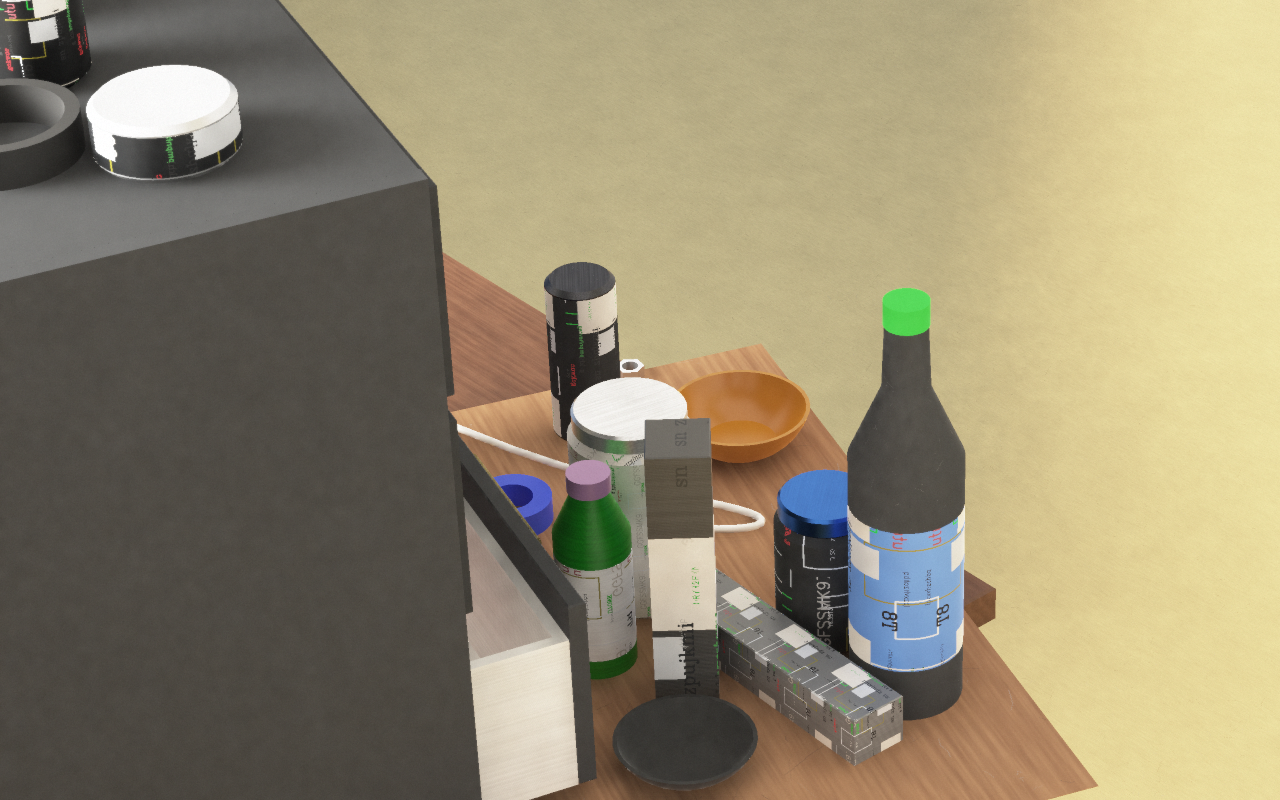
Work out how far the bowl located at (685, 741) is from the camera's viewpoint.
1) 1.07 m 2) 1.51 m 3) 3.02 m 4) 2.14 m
4) 2.14 m
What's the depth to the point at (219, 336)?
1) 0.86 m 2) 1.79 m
2) 1.79 m
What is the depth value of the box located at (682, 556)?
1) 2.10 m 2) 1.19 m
1) 2.10 m
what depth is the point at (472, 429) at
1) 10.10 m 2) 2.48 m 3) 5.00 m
2) 2.48 m
